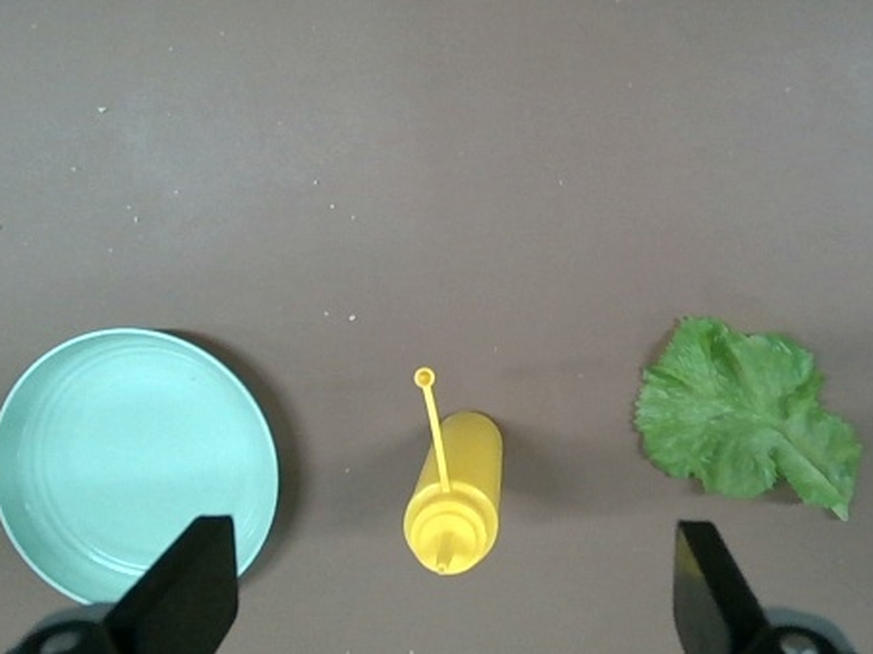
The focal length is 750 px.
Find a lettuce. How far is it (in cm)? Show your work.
Position in the image: (732, 417)
Edge pixels: (642, 388), (857, 442)
Span in the image = √((857 − 642)² + (442 − 388)²) = 222 px
True span ≈ 14.8 cm
Depth = focal length × true span ÷ span in the image = 750 × 14.8 ÷ 222 = 50.0 cm
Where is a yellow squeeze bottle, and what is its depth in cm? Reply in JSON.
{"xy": [454, 504], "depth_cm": 36.6}
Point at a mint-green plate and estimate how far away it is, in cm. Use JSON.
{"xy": [128, 436], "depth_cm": 52.0}
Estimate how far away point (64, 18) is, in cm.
50.6
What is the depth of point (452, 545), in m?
0.36
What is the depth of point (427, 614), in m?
0.53
